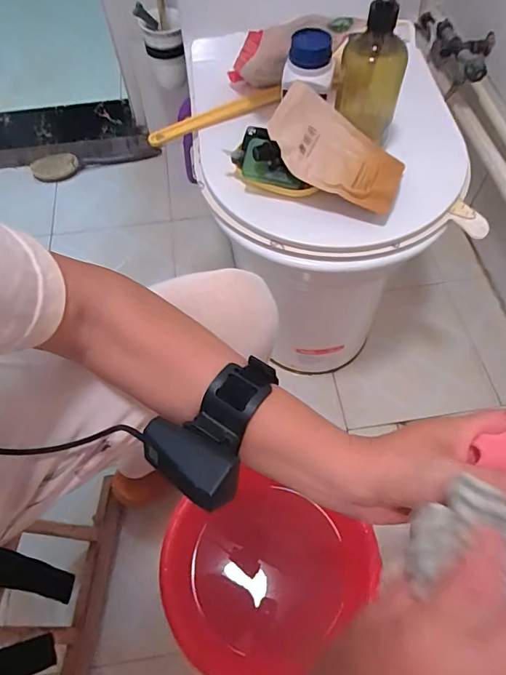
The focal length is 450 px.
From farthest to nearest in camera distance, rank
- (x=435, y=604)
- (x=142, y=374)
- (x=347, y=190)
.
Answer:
(x=347, y=190) → (x=142, y=374) → (x=435, y=604)

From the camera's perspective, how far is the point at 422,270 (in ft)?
3.367

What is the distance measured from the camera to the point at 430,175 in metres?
0.591

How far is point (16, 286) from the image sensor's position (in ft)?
0.894

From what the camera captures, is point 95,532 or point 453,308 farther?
point 453,308

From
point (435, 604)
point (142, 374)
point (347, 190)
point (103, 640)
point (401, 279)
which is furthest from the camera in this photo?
point (401, 279)

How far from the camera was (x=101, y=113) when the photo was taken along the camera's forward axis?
1239 mm

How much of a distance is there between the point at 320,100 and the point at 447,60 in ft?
1.890

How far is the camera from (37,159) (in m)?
1.176

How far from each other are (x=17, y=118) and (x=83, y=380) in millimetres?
1179

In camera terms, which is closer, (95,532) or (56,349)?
(56,349)

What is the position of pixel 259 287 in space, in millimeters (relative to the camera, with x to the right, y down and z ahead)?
(6, -46, 416)

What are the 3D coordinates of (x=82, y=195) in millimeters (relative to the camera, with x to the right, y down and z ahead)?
(-436, -363, 1159)

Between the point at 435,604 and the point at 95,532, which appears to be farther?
the point at 95,532

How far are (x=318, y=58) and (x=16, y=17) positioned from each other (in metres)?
1.801

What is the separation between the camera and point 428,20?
1.003 metres

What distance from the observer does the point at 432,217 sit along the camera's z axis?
1.822 feet

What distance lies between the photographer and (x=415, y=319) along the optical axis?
987 millimetres

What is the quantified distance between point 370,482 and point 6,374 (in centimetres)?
32.0

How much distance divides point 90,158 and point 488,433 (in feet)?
3.958

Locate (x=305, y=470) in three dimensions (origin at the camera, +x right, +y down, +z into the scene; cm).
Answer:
(3.4, 8.5, 29.0)

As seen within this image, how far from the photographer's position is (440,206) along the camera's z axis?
556mm

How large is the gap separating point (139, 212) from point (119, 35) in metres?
0.381
